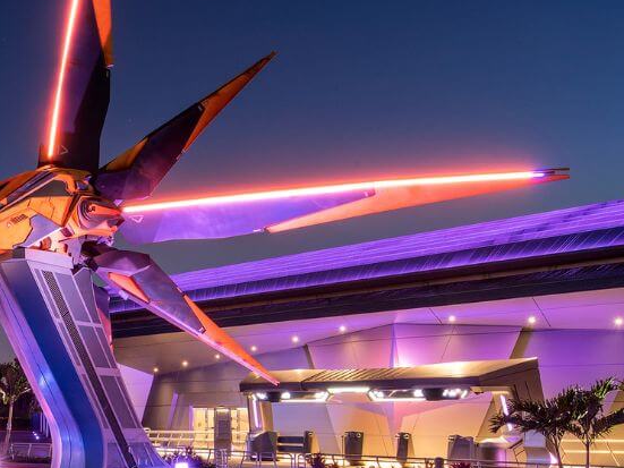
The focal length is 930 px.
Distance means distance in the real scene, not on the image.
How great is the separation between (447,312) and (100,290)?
517 inches

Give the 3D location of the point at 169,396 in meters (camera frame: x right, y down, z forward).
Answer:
(-7.61, 8.61, 49.22)

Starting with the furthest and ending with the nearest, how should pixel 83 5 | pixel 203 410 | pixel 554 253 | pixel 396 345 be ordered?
pixel 203 410, pixel 396 345, pixel 554 253, pixel 83 5

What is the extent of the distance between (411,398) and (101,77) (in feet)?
51.2

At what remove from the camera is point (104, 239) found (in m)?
26.4

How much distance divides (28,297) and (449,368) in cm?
1419

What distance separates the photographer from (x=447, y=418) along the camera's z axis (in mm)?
35572

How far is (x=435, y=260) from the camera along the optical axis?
35.3m

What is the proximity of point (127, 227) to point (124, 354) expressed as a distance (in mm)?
23207

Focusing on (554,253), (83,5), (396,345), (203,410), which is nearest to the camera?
(83,5)

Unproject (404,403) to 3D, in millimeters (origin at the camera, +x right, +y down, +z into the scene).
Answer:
(3555, 6550, 36228)

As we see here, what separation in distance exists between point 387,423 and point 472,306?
6.35m

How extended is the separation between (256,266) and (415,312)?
13.5m

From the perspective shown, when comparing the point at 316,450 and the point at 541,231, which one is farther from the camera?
the point at 316,450

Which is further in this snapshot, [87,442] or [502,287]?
[502,287]

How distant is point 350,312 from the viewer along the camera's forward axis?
124 feet

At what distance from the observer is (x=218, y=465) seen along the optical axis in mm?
35420

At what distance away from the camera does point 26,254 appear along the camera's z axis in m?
24.3

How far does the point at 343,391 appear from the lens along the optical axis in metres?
34.9

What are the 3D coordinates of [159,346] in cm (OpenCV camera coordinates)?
(-768, 562, 4626)

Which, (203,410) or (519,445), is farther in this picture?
(203,410)

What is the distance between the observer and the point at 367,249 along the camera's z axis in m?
42.7

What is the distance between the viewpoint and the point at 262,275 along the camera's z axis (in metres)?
44.4
